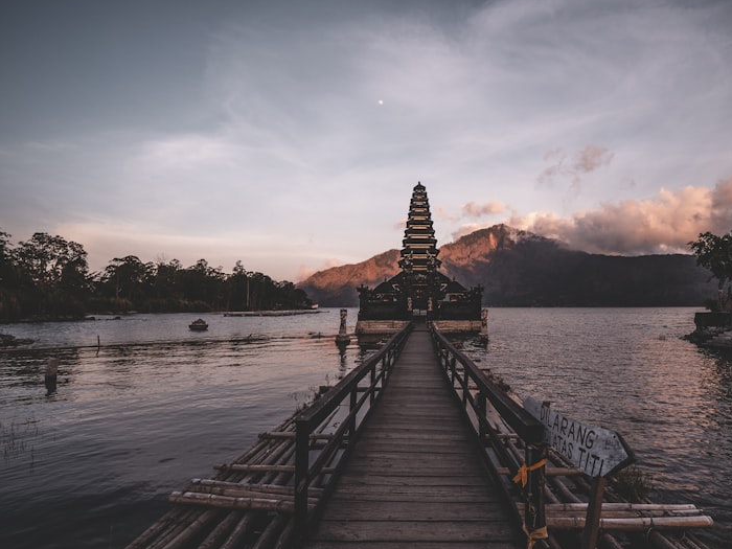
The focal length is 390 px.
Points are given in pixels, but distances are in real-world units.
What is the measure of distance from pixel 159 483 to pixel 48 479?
2.58m

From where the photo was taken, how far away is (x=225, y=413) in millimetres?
14696

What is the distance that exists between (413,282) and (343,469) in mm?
41231

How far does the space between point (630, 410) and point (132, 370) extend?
26.1m

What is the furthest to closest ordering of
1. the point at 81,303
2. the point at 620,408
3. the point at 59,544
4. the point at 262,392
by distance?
the point at 81,303 > the point at 262,392 > the point at 620,408 > the point at 59,544

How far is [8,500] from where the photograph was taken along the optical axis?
865cm

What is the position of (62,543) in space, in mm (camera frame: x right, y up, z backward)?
(-4601, -4216, -6889)

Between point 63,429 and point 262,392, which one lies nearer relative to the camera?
point 63,429

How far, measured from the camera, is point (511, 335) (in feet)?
174

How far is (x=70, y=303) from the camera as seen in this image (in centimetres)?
8022

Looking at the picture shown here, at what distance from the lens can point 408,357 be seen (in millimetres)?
16613

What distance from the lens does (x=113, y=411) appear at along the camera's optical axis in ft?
50.9

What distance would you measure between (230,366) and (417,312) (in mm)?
28914

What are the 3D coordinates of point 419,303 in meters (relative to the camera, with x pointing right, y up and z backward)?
(7.10, -3.63, -46.19)

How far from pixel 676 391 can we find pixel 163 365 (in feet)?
95.4

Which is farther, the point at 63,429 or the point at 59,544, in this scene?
the point at 63,429

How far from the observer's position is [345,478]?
559 cm

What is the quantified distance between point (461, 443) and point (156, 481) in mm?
6766

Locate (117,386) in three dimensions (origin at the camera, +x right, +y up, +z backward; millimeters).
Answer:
(-11263, -5301, -20286)

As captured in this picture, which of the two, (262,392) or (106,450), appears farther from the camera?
(262,392)

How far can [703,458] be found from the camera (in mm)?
9021

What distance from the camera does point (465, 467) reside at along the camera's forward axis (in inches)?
228

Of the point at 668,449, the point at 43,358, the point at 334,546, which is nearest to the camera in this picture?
the point at 334,546
